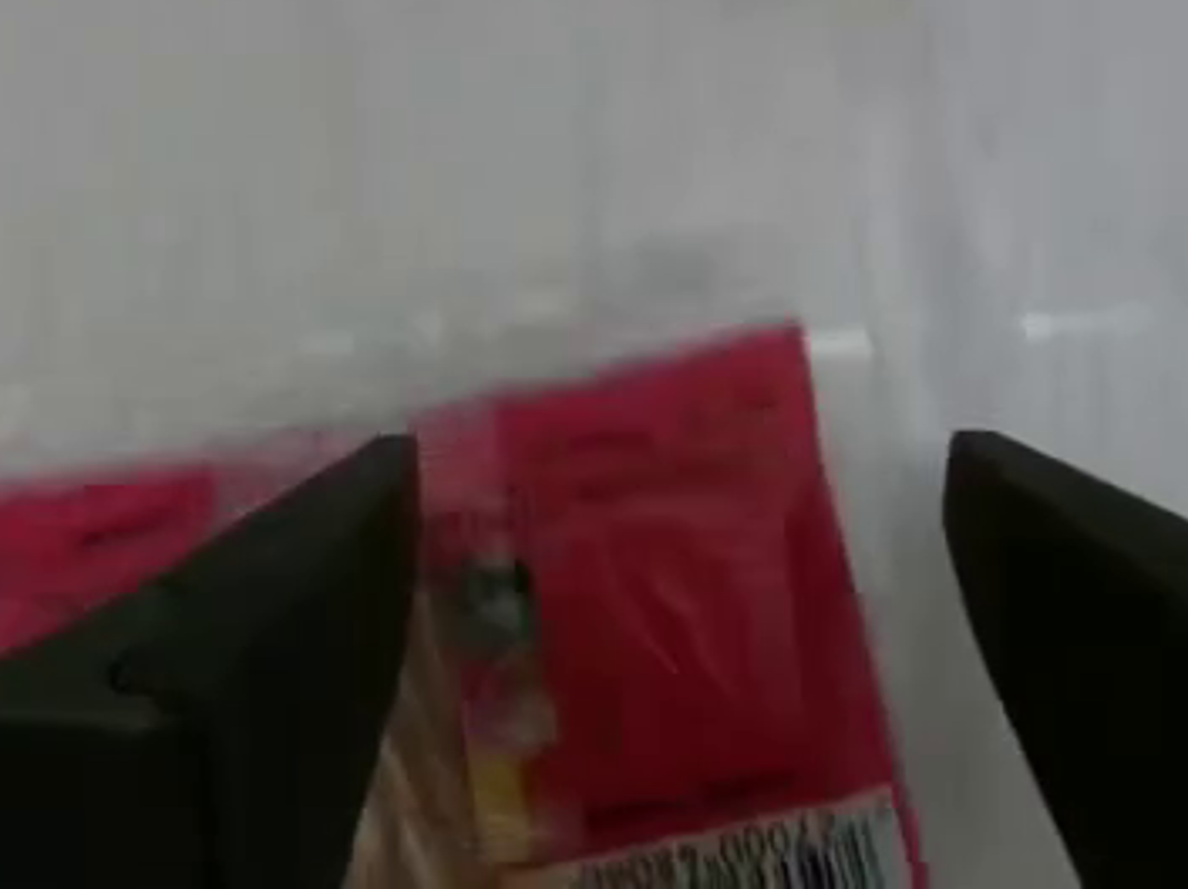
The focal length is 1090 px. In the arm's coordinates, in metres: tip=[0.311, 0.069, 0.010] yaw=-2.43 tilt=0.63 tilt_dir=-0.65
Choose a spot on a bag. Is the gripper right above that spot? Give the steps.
Bag: pixel (637, 557)
Where the gripper would land: (685, 478)
Error right in the image ~ -0.006 m
Error up in the image ~ -0.008 m
Image right, in the arm's axes = (cos(yaw), sin(yaw)) = (cos(-2.43), sin(-2.43)) = (-0.757, -0.653)
Image up, in the arm's axes = (-sin(yaw), cos(yaw)) = (0.653, -0.757)
Move = error right * image right + error up * image up = -0.006 * (-0.757, -0.653) + (-0.008) * (0.653, -0.757) = (-0.001, 0.010) m
Target = tip + move = (0.311, 0.069) + (-0.001, 0.010) = (0.310, 0.079) m
Distance to move = sqrt((-0.001)**2 + 0.010**2) = 0.010 m
Lined up (within 0.02 m)? 0.010 < 0.02, so yes
